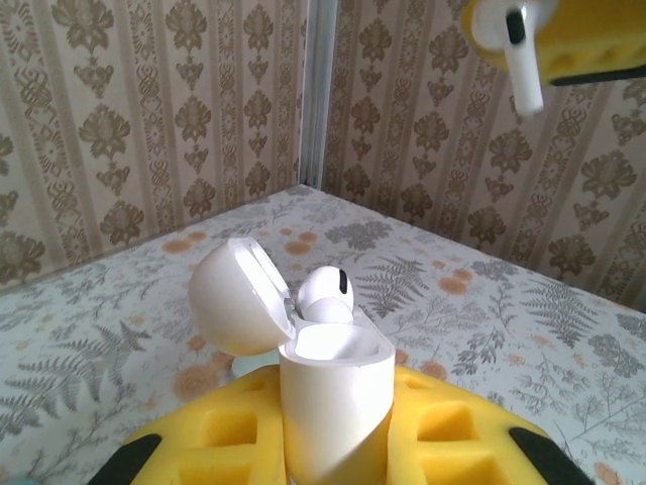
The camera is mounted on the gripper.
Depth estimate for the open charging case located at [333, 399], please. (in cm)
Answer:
About 6.2 centimetres.
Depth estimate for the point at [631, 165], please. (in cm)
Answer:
About 54.7 centimetres.
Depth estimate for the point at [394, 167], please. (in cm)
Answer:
About 78.0 centimetres.
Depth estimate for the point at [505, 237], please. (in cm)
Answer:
About 69.2 centimetres.
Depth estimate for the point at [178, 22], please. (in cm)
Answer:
About 55.2 centimetres.
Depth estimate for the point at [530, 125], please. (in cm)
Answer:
About 60.7 centimetres.
